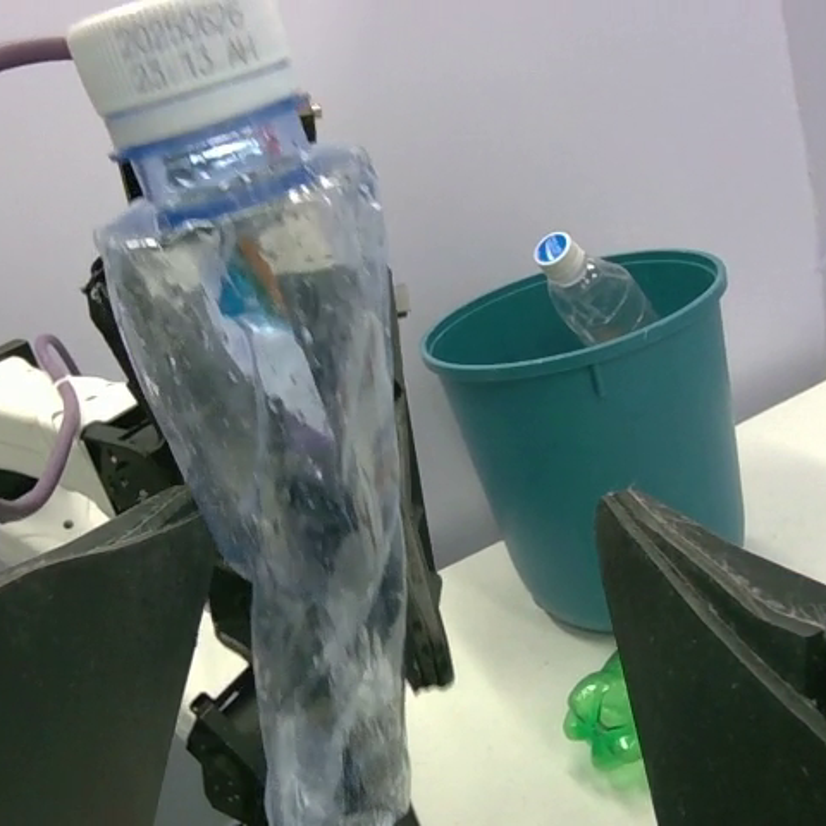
Robot, how far forward along the gripper's pointing direction is the white cap at (184, 64) from your fingertips?
Answer:
0.8 inches.
What's the lateral misalignment of the green bottle at (599, 723) relative to the jaws?
Answer:
Right 4.8 inches.
Distance from the jaw tips to the green bottle at (599, 723) along the approach axis?
Answer:
3.0 inches.
how much further forward from fingertips to the round teal-blue plastic bin at (599, 420)
Answer:
9.5 inches.
Compute the lateral displacement of the white cap at (184, 64) from the center of the fingertips.
Answer:
Left 1.2 inches.
